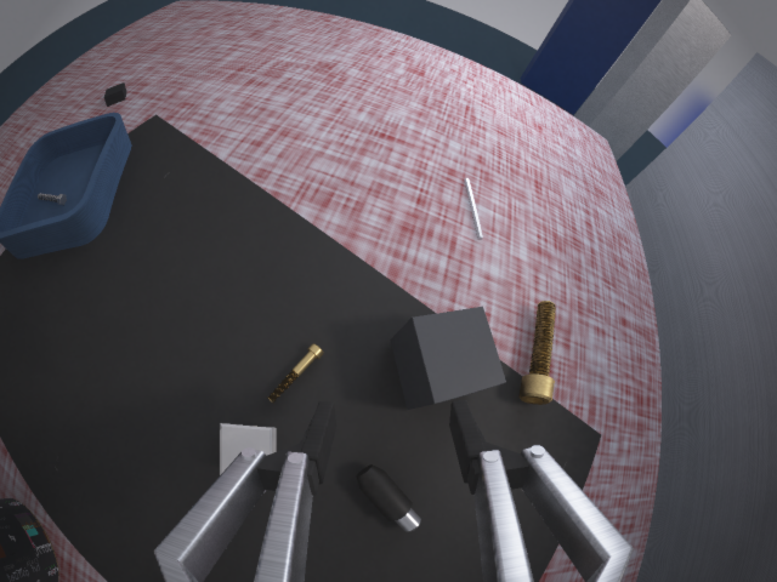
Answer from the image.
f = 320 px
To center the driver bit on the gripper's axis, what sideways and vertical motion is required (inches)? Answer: 2.9 inches to the right and 3.2 inches up
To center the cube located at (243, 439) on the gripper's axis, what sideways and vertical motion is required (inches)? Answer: 2.9 inches to the left and 1.1 inches down
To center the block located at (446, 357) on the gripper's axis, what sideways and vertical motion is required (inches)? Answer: 1.1 inches to the right and 0.1 inches up
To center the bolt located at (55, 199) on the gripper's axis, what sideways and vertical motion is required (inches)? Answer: 11.6 inches to the left and 4.5 inches up
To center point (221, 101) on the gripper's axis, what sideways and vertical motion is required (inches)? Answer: 7.0 inches to the left and 8.1 inches up
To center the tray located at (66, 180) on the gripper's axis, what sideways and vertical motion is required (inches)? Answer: 12.0 inches to the left and 5.3 inches up
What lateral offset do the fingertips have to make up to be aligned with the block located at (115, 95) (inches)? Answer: 12.4 inches to the left
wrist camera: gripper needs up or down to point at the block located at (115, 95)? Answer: up
